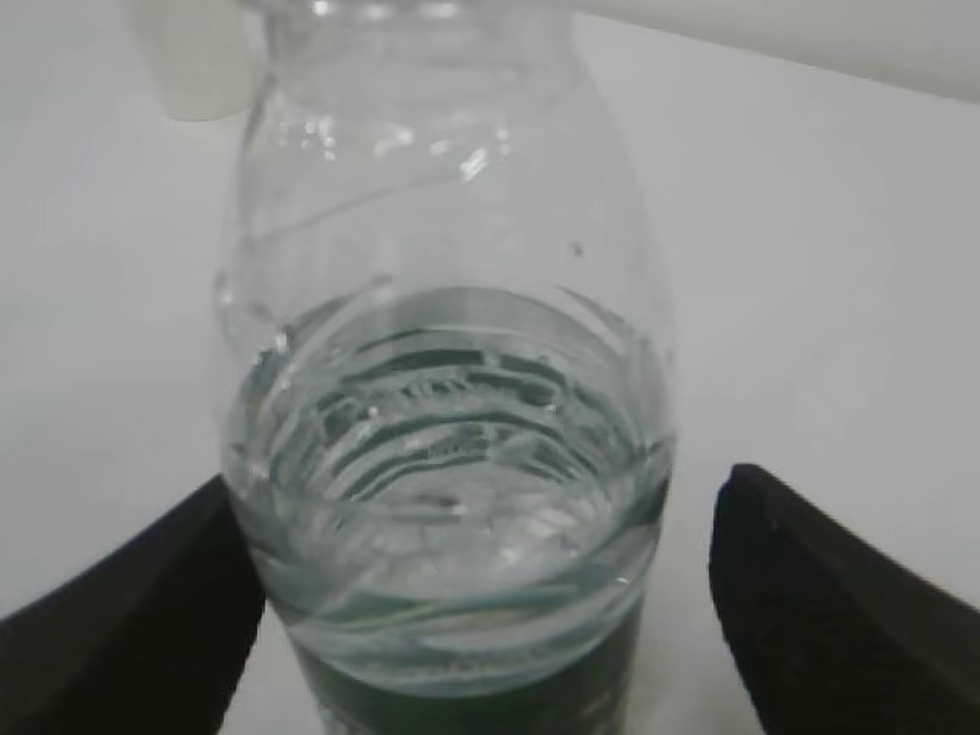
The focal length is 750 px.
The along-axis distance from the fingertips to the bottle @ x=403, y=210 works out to two hundred thirty-seven millimetres.
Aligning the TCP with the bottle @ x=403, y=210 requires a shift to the left.
